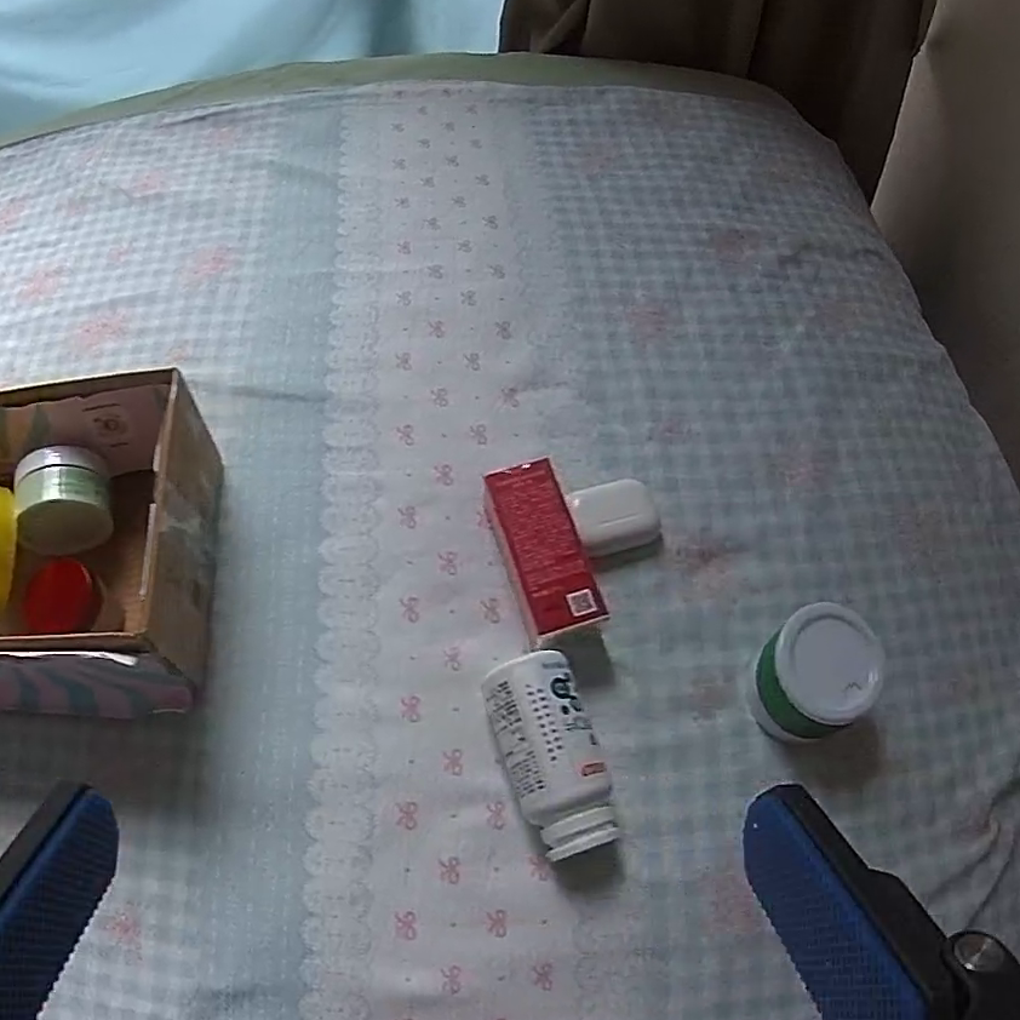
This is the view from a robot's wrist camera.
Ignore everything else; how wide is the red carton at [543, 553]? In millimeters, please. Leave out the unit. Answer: 44
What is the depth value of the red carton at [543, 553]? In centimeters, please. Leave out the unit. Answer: 41.1
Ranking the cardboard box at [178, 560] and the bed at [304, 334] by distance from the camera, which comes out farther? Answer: bed
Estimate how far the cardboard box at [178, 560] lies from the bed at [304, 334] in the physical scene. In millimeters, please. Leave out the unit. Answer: 223
